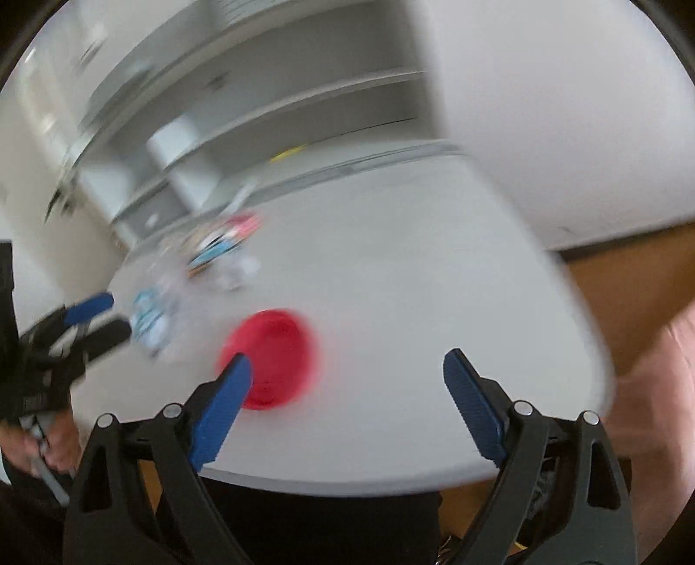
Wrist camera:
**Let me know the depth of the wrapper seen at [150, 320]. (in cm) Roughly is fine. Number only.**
25

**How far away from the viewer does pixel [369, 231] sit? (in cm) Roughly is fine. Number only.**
27

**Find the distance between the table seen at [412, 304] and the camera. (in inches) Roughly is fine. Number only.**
8

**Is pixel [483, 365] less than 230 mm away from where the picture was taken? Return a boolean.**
true

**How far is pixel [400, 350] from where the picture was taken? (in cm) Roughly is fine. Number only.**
18

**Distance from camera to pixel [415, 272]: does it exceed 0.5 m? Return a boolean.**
false

